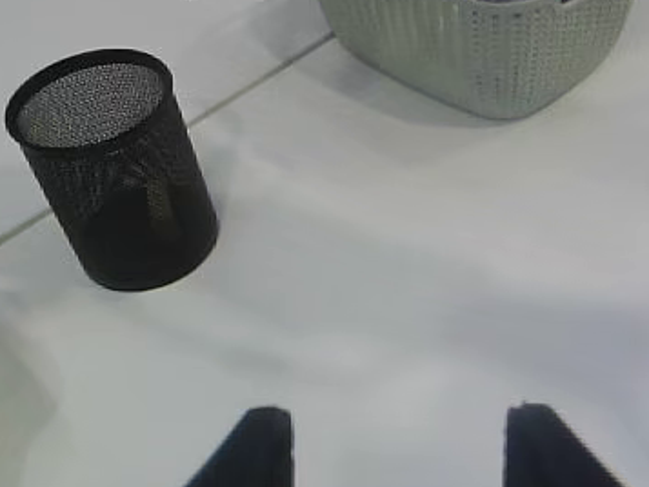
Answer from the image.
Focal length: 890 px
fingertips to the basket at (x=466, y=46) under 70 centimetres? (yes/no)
Yes.
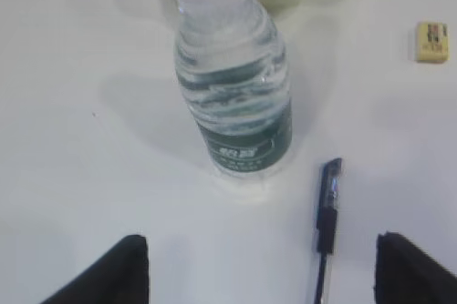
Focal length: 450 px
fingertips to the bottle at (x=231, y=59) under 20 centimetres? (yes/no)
Yes.
